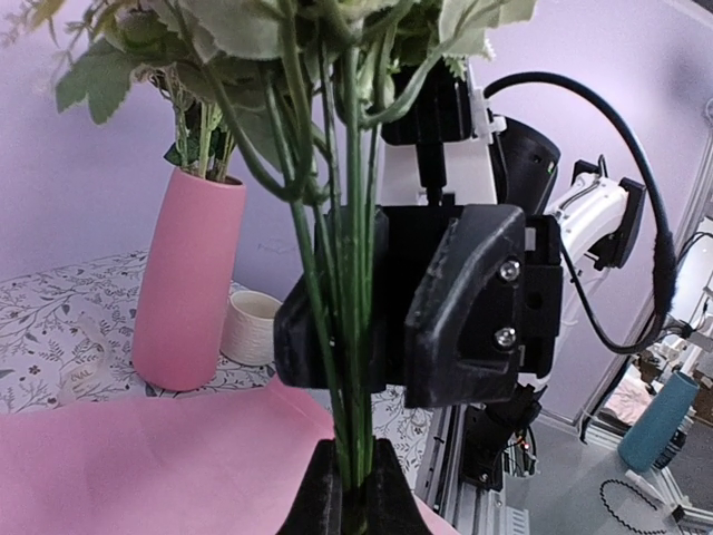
Prompt: What distance separates the spot at (x=105, y=354) from the camera? No need to be exact.
Response: Approximately 17 in.

Prompt: Quick sanity check: the spot at (x=119, y=236) more than 20 in out from the camera? True or false?
Response: True.

Prompt: Quick one: the spot at (x=251, y=389) nearer the lens than the spot at (x=339, y=327)? True or false?
Response: False.

Prompt: Let me know the depth of the spot at (x=149, y=309). No need to be exact.
Response: Approximately 16 in.

Prompt: From this vantage point, how far off is the spot at (x=275, y=472)? No need to be exact.
Response: Approximately 15 in.

Prompt: Can you tell how far the spot at (x=277, y=232) is from the camera? No need to be exact.
Response: Approximately 33 in.

Prompt: Could you work out the distance between the spot at (x=105, y=354) and the spot at (x=149, y=309)? No need to be exact.
Response: Approximately 5 in.

Prompt: How far are the spot at (x=119, y=236) and the spot at (x=277, y=232) from each other? No need to be exact.
Response: Approximately 14 in.

